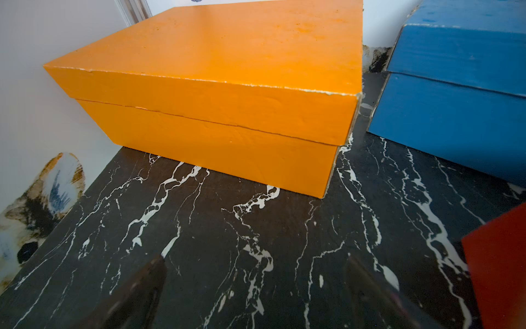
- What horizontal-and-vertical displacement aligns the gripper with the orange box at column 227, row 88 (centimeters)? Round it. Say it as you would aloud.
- Left: two centimetres / up: seven centimetres
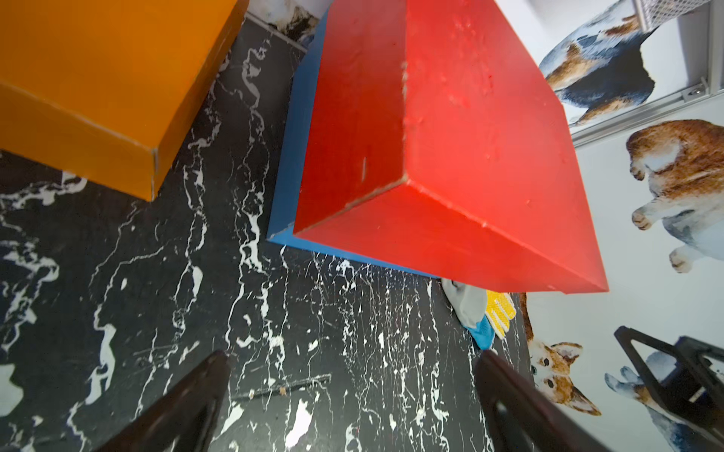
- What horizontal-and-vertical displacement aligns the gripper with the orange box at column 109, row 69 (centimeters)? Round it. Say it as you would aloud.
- Left: fifteen centimetres / up: ten centimetres
